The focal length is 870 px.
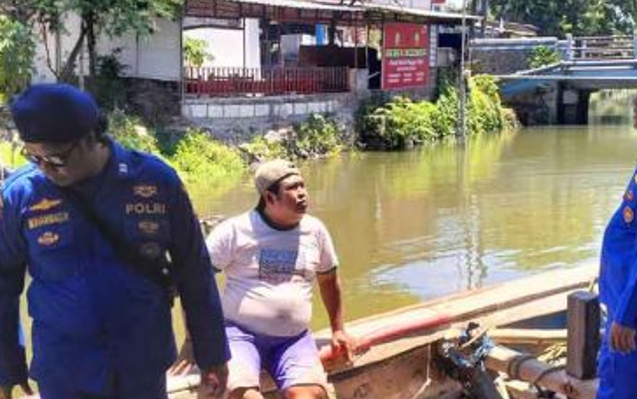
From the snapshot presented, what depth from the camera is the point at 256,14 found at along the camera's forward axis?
20.1 metres

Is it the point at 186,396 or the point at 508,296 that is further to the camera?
the point at 508,296

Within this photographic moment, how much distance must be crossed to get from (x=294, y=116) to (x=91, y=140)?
61.6 feet

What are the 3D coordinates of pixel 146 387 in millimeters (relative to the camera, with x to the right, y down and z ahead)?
(-459, 501, 2316)

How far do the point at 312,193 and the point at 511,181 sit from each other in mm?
4802

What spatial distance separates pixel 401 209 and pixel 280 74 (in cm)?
716

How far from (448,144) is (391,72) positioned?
2595 millimetres

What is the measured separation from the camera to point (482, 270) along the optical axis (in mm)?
10957

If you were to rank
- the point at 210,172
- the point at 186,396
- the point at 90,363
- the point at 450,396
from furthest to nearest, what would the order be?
the point at 210,172 > the point at 450,396 > the point at 186,396 > the point at 90,363

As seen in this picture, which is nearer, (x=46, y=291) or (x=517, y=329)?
(x=46, y=291)

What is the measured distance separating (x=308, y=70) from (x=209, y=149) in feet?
14.9

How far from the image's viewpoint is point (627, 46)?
30.8 metres

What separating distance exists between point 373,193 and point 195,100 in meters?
4.79

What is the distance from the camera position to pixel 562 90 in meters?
31.3

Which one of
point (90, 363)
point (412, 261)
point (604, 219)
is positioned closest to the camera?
point (90, 363)

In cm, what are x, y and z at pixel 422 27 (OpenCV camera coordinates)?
(303, -501, 2537)

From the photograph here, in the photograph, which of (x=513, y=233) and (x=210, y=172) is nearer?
(x=513, y=233)

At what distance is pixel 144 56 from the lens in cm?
1951

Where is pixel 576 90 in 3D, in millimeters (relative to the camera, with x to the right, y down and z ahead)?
(9269, -3924, 31282)

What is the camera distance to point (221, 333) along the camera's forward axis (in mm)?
2553

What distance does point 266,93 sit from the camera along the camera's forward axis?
2038 centimetres

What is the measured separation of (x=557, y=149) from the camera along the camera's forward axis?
24.4 meters

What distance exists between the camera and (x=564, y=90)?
31315mm
